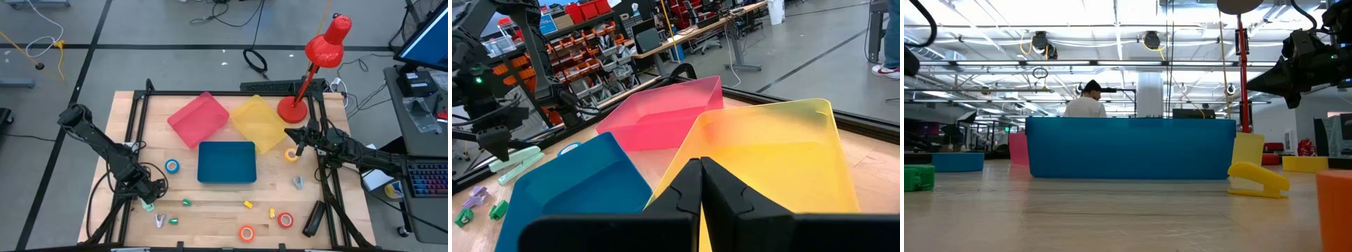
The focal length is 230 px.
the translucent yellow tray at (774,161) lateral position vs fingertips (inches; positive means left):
-5.1
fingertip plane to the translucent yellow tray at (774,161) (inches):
7.5
